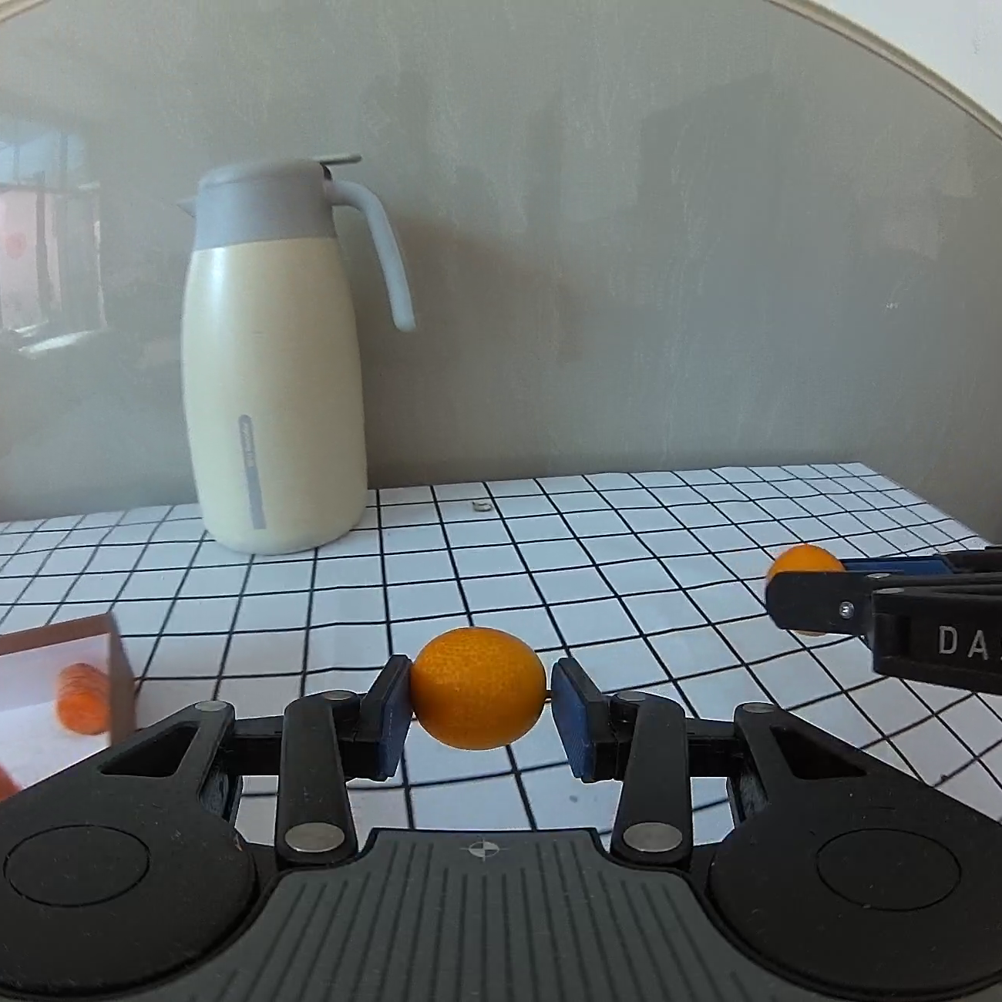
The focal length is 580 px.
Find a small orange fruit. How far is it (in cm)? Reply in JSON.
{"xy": [478, 683], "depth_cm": 13.2}
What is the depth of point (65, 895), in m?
0.04
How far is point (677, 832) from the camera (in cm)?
6.2
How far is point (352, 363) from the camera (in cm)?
38.3
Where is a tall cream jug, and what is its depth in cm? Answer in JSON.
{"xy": [268, 325], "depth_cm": 32.6}
